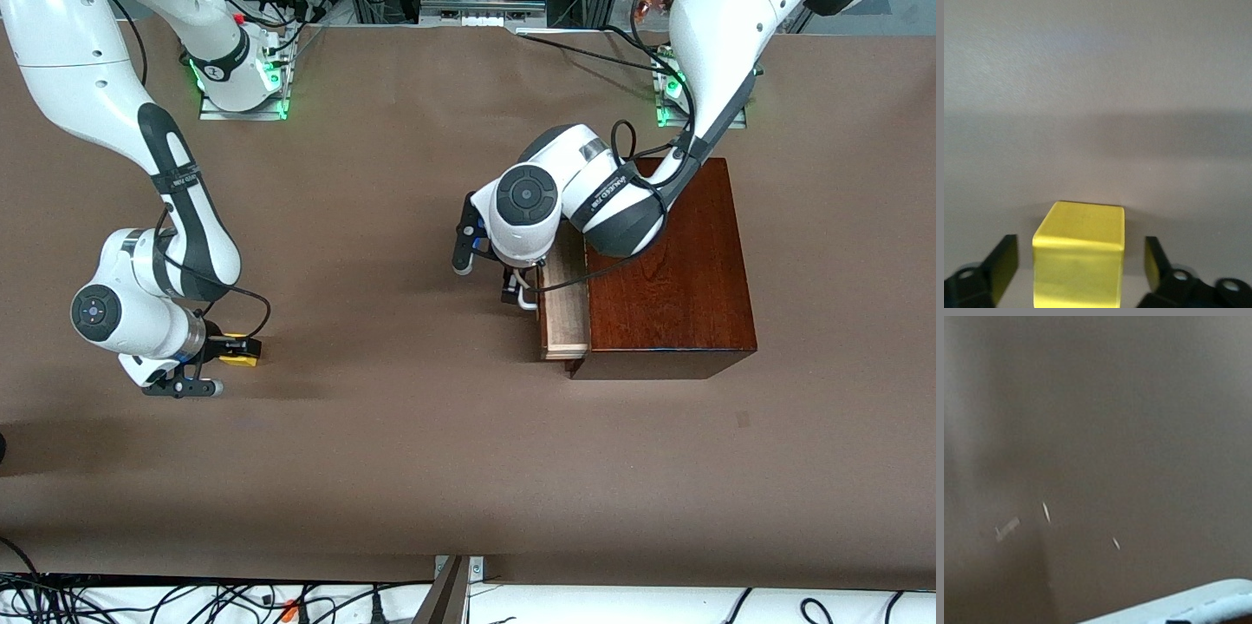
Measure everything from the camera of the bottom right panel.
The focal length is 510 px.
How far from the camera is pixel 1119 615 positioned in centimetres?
17.3

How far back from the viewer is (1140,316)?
0.962ft

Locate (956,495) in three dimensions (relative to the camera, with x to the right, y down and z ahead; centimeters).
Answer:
(-7.9, 1.4, 28.0)

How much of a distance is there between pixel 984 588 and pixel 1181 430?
148 millimetres

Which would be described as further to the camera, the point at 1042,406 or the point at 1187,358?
the point at 1187,358

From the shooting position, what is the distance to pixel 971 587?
0.290 metres

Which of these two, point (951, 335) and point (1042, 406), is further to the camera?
point (1042, 406)

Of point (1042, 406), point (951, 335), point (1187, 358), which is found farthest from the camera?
point (1187, 358)

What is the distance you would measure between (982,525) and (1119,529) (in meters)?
0.081

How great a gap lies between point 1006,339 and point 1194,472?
137mm

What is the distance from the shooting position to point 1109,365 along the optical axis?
29.3 centimetres

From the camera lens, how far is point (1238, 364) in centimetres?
31.5

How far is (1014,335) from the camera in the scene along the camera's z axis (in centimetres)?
27.5

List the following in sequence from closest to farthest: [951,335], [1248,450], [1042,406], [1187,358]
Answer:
[951,335] < [1042,406] < [1187,358] < [1248,450]

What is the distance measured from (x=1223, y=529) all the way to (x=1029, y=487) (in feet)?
0.414

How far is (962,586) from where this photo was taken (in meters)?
0.289

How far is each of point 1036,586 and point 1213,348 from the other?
0.175 m

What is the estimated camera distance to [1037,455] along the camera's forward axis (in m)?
0.289

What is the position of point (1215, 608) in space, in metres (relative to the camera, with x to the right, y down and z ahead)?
(0.038, 0.046, 0.177)

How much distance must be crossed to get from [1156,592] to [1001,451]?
130 mm

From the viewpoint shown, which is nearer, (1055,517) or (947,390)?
(947,390)

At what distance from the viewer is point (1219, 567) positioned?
0.334m

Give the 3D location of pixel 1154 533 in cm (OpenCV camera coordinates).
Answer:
(3.3, 3.8, 31.8)
